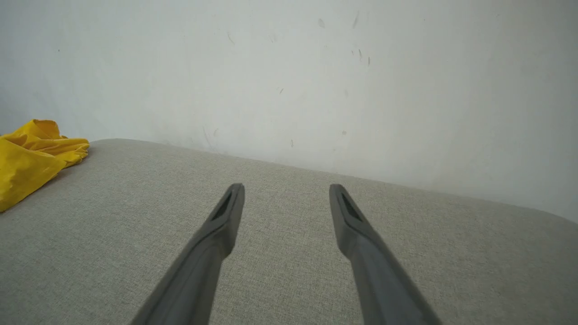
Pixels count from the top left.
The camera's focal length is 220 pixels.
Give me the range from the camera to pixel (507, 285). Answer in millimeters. 226 millimeters
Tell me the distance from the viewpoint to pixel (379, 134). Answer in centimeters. 48.3 centimeters
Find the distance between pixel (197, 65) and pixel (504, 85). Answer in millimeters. 633 millimeters
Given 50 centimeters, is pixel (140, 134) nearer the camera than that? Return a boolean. False
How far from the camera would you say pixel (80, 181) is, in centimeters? 37.7 centimeters
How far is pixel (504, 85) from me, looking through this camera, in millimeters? 368 millimeters
